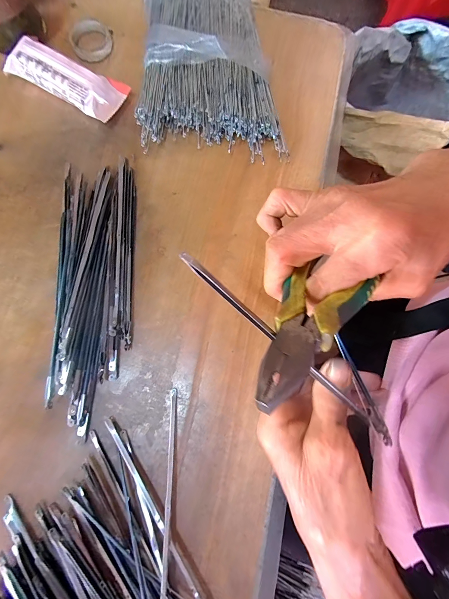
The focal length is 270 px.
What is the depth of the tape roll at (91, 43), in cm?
31.7
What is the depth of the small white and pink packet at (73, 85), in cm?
29.5
